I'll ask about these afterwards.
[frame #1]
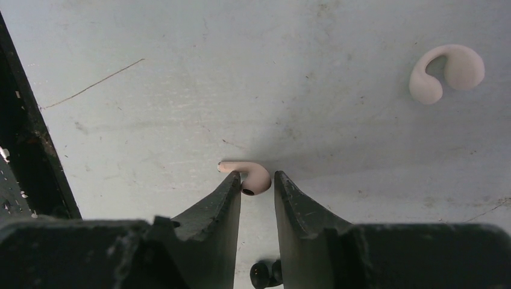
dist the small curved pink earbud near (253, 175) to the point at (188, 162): 4.0 cm
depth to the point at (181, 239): 4.2 cm
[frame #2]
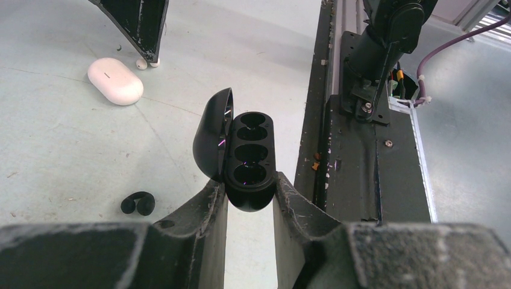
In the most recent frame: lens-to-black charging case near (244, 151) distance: 13.4 cm
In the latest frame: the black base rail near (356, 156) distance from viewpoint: 30.6 cm
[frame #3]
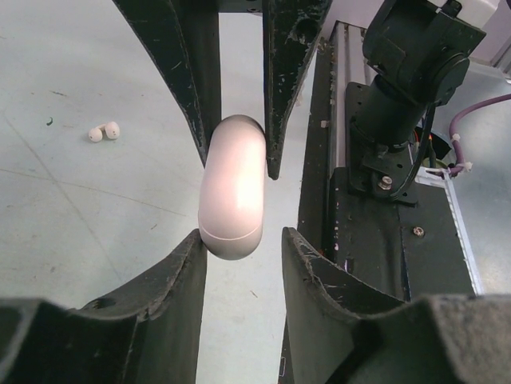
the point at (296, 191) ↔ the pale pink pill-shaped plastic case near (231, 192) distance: 21.3 cm
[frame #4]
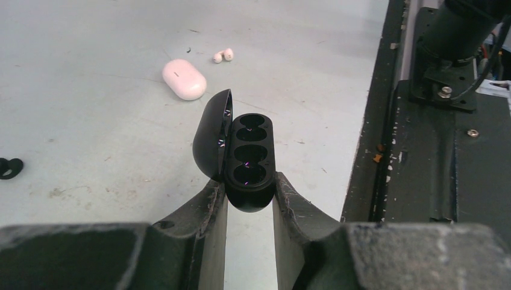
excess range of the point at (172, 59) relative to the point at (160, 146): 4.6 cm
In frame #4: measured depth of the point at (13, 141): 29.2 cm
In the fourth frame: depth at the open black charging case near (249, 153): 13.6 cm
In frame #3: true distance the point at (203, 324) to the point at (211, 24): 18.3 cm
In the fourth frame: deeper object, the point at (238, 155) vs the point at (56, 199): The point at (56, 199)
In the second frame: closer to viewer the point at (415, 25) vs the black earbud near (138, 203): The black earbud near (138, 203)
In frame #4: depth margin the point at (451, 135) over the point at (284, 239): 19.5 cm
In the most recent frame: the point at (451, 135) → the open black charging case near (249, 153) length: 25.4 cm
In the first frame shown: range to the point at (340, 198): 15.2 cm
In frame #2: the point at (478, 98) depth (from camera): 43.4 cm
